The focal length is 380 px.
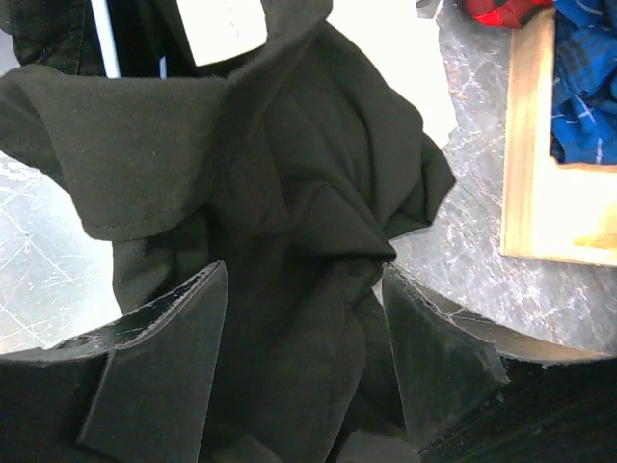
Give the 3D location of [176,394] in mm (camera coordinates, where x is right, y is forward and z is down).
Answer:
(-32, 92, 40)

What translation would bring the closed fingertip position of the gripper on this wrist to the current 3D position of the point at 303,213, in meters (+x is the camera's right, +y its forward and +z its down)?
(-0.002, 0.164, -0.033)

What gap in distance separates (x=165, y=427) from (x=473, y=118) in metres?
0.477

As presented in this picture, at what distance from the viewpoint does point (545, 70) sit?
0.417m

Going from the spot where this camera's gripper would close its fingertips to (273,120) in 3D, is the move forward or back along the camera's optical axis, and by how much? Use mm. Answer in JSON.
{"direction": "forward", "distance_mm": 171}

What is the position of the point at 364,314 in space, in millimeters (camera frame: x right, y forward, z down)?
(57, 378, 83)

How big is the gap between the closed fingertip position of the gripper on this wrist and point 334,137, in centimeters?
25.0

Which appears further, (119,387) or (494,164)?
(494,164)

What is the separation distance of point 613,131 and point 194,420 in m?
0.558

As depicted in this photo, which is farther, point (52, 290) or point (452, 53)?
point (452, 53)

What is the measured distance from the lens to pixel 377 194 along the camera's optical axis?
1.268 ft

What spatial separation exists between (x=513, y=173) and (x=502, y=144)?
0.139 ft

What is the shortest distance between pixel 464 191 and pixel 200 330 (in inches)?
16.19

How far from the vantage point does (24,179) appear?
1.231 ft

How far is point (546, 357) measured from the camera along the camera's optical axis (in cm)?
6.1

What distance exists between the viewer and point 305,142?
0.321 metres

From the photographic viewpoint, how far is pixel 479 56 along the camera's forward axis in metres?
0.463

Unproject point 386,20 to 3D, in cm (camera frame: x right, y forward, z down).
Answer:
(8.9, 42.5, -24.1)

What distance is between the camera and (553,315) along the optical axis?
0.460 metres

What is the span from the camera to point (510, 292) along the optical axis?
1.486ft

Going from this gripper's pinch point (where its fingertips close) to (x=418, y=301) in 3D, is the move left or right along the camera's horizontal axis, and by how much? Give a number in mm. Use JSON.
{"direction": "right", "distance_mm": 32}

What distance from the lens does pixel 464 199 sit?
1.475 feet

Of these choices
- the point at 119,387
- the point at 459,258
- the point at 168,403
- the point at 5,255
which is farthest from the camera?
the point at 459,258

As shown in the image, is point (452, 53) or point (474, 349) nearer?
point (474, 349)

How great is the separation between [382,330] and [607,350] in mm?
311

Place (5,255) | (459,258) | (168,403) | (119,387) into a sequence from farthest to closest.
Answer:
(459,258)
(5,255)
(168,403)
(119,387)

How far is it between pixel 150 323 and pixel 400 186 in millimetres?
335
